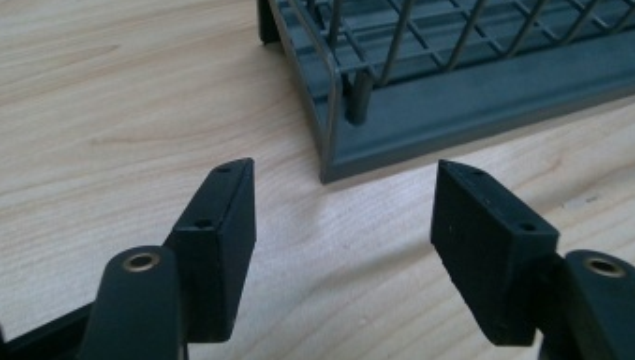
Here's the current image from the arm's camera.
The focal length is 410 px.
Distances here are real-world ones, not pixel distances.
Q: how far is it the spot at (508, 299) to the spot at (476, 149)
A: About 125 millimeters.
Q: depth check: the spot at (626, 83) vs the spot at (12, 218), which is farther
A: The spot at (626, 83).
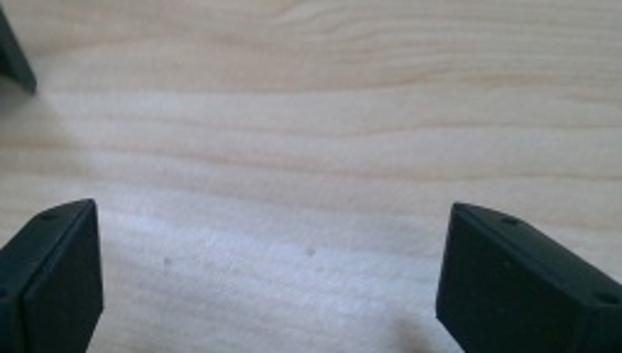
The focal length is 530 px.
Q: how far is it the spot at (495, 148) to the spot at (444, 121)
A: About 15 millimeters.
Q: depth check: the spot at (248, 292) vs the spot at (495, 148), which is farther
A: The spot at (495, 148).
